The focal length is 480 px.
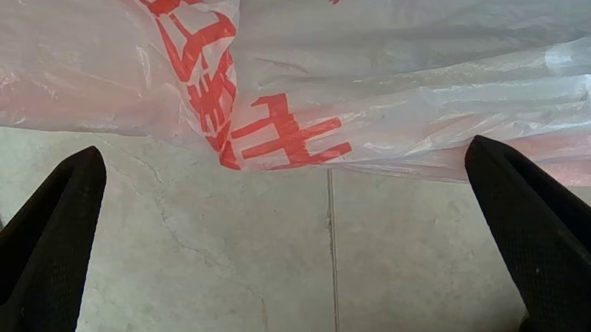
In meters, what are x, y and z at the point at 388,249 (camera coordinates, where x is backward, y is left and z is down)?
(-0.396, -0.075, 0.068)

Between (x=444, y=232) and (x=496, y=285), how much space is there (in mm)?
72

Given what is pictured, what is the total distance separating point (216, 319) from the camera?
1.353 ft

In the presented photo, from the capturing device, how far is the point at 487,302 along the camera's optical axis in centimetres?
42.0

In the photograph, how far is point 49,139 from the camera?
371mm

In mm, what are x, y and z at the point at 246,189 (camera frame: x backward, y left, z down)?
(-374, 40, 19)

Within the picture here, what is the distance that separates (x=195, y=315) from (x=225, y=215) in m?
0.102

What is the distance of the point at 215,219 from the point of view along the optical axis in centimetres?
38.1

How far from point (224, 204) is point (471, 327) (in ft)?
0.792

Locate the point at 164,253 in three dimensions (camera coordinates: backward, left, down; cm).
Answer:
(-39.0, 11.1, 7.3)

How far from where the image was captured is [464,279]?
411mm

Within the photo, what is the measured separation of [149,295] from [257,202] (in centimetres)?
13.2

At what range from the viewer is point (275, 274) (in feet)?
1.310

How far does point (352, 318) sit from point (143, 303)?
183 millimetres

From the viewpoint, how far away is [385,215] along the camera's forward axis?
38.5cm

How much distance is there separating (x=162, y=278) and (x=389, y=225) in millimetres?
195

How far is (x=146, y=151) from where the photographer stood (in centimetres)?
36.5

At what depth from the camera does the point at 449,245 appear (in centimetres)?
39.9
